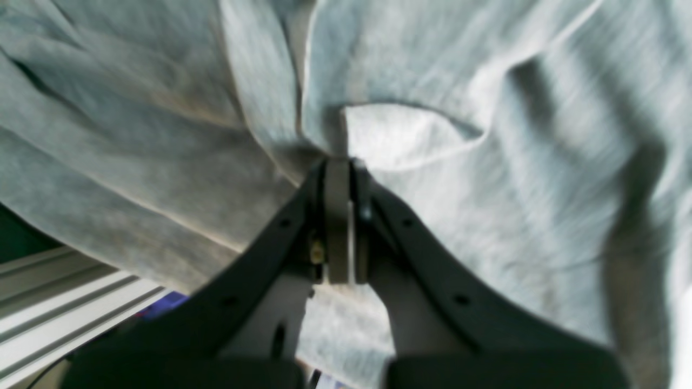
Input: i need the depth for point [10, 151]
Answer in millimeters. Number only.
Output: 174
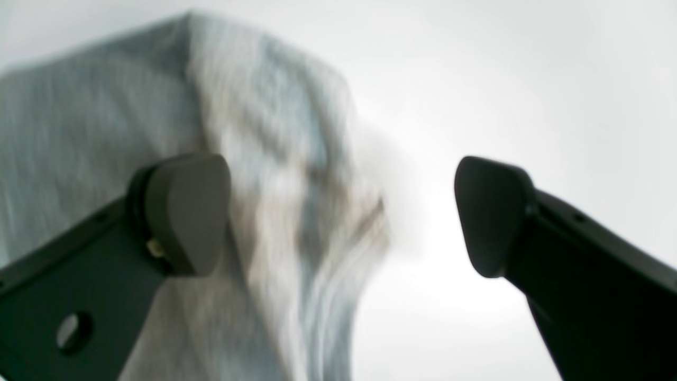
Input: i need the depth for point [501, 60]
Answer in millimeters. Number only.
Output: 181
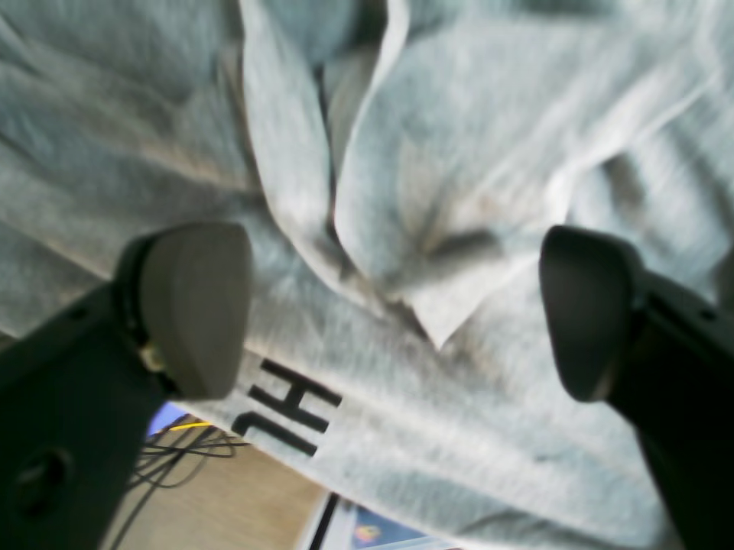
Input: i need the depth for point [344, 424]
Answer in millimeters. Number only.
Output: 162
